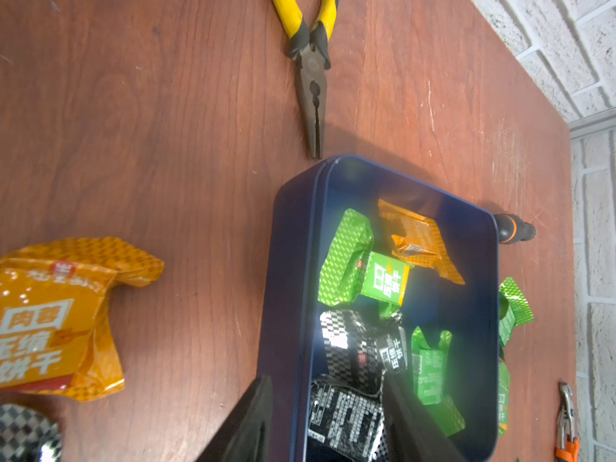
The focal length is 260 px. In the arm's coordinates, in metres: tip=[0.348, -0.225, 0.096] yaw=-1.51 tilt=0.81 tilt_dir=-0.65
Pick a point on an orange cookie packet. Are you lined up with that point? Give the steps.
Orange cookie packet: pixel (39, 335)
Going straight down, the gripper lands at: (279, 349)
Gap right in the picture ≈ -0.089 m
Gap up in the picture ≈ 0.016 m
Picture right, in the arm's axes = (cos(yaw), sin(yaw)) = (cos(-1.51), sin(-1.51)) = (0.061, -0.998)
Picture up, in the arm's axes = (-sin(yaw), cos(yaw)) = (0.998, 0.061)
Move = gap right × picture right + gap up × picture up = -0.089 × (0.061, -0.998) + 0.016 × (0.998, 0.061) = (0.011, 0.090) m
Target = tip + move = (0.348, -0.225) + (0.011, 0.090) = (0.359, -0.135) m
Length of the move = √(0.011² + 0.090²) = 0.091 m
Lined up (within 0.02 m)? 0.091 ≥ 0.02, so no
